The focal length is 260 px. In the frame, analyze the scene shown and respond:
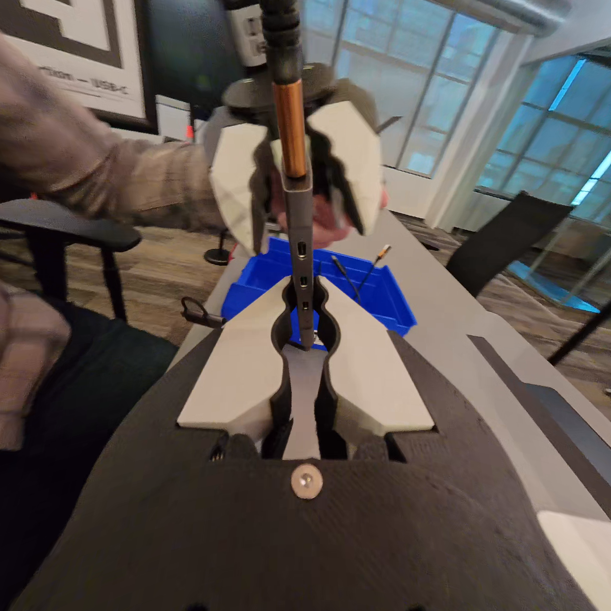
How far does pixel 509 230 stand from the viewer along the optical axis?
1.09 meters

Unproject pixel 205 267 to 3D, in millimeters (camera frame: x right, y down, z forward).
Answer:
(-741, -279, 1899)

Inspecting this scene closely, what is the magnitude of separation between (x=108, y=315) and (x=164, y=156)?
1347 millimetres

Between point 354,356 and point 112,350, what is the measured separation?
0.41m

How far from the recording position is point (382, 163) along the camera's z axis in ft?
15.16

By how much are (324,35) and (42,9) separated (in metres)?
4.96

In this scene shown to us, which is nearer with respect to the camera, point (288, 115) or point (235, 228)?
point (288, 115)

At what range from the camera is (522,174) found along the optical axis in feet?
14.86

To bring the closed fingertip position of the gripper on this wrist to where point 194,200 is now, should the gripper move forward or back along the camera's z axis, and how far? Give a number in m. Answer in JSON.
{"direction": "forward", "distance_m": 0.124}

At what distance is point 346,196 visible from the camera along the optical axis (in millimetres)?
114

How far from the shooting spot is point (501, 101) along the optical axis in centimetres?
383.9

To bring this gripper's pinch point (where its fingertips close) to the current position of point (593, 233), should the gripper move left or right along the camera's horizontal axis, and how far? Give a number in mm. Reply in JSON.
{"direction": "right", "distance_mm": 4223}

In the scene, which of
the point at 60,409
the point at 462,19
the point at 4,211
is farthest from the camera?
the point at 462,19

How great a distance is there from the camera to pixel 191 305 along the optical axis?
5.196ft

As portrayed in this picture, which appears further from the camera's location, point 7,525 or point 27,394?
point 27,394

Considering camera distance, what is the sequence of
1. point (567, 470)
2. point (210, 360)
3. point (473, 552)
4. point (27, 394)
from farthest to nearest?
point (567, 470)
point (27, 394)
point (210, 360)
point (473, 552)

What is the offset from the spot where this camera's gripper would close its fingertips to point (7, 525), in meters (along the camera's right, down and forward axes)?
(-0.272, 0.215, 0.081)

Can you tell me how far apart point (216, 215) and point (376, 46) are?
5.32 meters

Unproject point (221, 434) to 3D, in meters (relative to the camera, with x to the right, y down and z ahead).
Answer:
(-0.020, 0.031, 0.062)

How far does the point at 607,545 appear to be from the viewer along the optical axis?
0.934 ft

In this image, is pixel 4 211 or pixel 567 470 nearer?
pixel 567 470

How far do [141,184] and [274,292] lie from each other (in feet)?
0.90

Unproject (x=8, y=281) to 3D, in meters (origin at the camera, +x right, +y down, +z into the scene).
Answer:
(-1.522, -0.121, 1.313)

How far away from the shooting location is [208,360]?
3.18 inches

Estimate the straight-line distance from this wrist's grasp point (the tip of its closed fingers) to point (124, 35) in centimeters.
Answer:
60.6

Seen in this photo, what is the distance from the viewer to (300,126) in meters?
0.06

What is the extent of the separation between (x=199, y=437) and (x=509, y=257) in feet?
4.07
